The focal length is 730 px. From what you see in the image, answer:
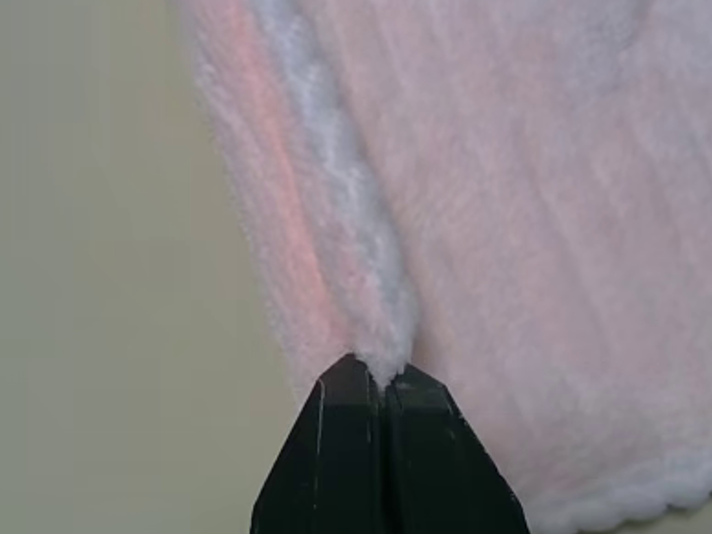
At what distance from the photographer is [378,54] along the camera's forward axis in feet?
0.568

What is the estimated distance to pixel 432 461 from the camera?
95mm

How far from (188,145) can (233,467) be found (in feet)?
0.237

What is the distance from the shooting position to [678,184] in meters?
0.172

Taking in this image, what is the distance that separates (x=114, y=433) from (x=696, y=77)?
0.159 m

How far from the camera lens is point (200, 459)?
0.141 meters

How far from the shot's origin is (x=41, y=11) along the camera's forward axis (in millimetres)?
171

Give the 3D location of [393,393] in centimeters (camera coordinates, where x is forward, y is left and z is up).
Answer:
(11.4, -0.6, -2.0)

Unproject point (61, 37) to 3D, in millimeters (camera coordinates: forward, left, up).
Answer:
(169, 69, 54)

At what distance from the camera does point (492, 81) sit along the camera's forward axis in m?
0.175

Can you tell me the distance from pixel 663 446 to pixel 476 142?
0.076 m

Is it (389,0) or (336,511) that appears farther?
(389,0)

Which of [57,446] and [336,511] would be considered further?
[57,446]

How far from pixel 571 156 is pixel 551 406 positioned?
0.202ft

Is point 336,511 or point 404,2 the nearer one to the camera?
point 336,511

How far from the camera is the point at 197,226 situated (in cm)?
15.7

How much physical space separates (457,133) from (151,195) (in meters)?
0.070

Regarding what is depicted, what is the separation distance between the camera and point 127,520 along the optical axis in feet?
0.442

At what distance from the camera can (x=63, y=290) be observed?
0.149 metres

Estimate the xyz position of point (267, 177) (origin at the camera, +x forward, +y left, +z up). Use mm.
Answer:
(149, 18, 18)

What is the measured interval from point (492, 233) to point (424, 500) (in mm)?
76
